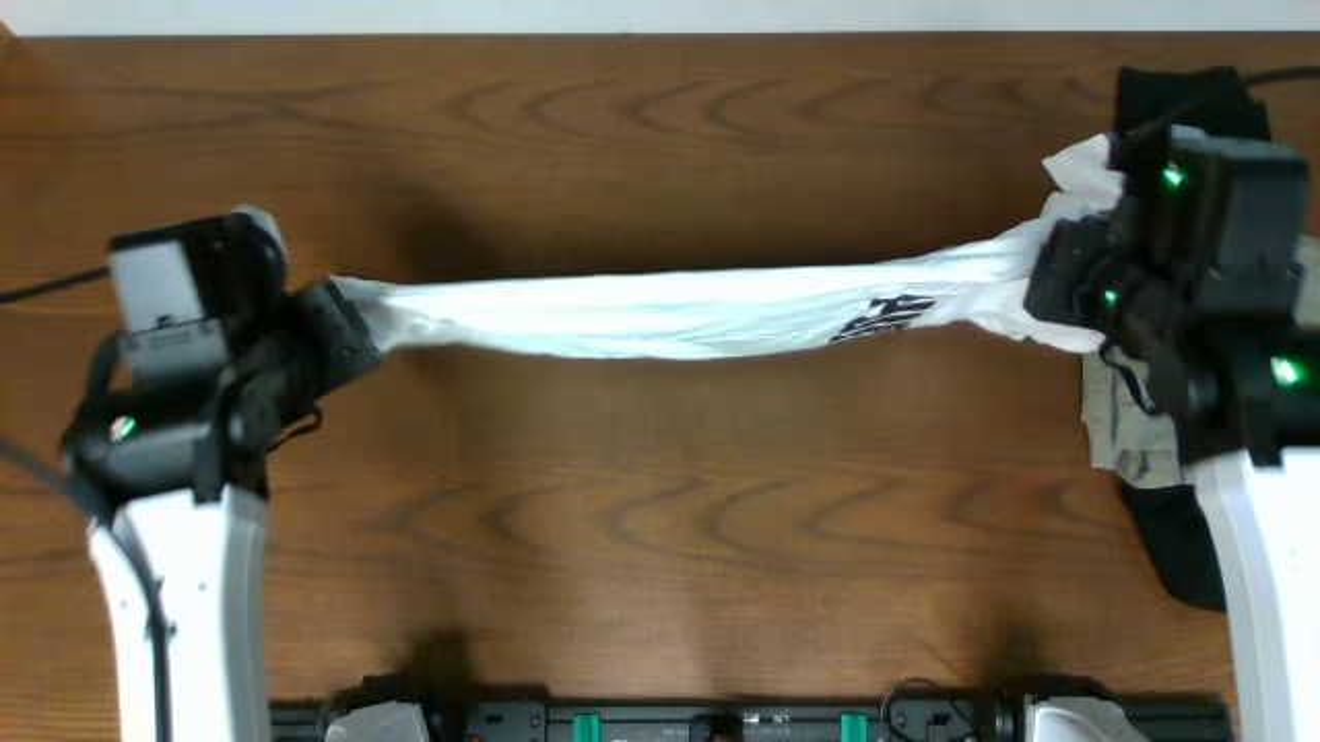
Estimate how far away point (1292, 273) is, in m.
0.459
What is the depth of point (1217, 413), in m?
0.433
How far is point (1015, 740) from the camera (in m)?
0.699
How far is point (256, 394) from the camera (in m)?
0.476
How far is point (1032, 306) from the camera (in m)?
0.597
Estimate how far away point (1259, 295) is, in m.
0.464
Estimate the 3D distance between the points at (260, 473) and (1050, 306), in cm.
47.4
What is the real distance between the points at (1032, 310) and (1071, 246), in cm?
4.5
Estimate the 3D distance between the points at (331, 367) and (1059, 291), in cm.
46.7
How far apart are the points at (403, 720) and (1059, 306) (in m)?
0.522
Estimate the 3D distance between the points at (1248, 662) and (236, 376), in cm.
49.9
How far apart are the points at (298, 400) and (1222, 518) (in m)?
0.501
